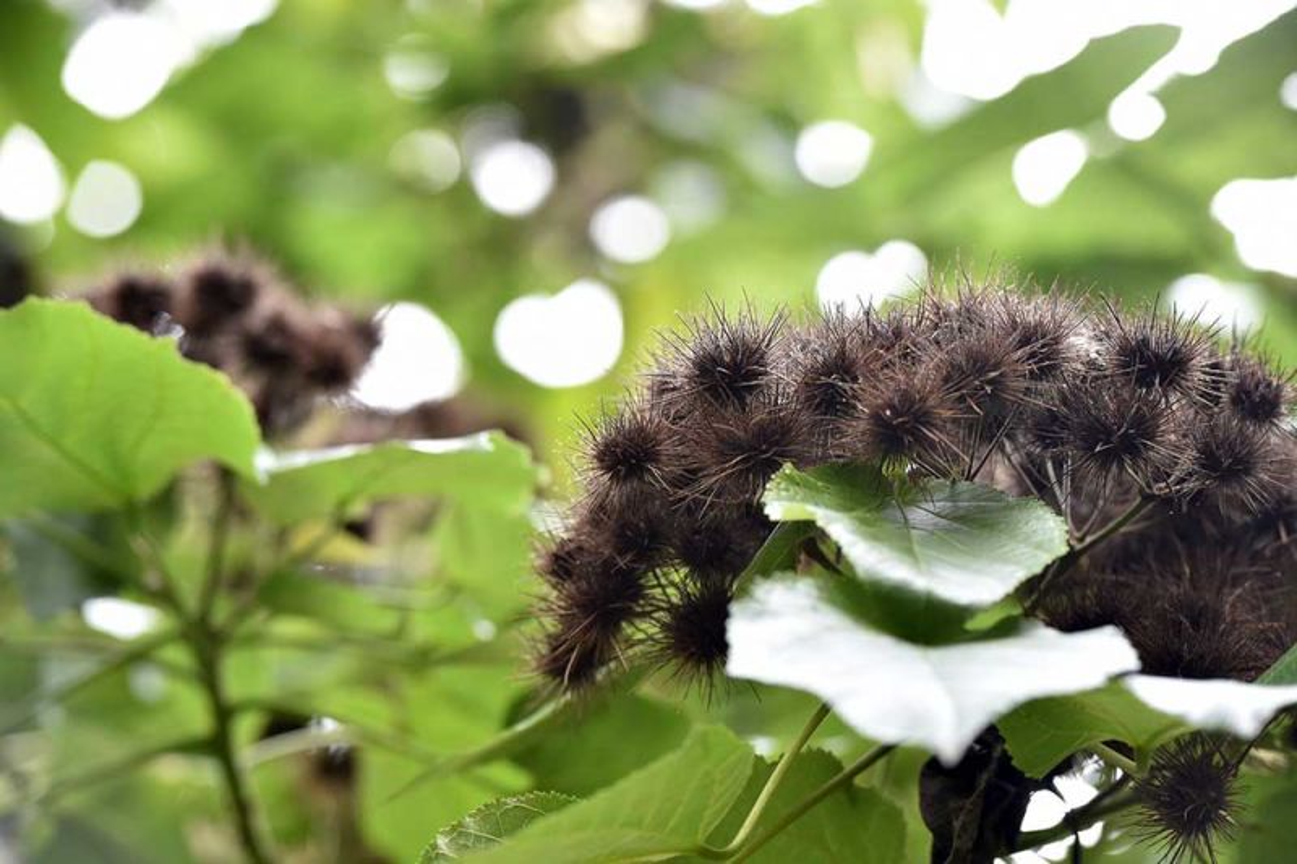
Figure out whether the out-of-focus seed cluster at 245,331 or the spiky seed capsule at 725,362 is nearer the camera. the spiky seed capsule
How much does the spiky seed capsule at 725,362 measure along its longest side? 35 mm
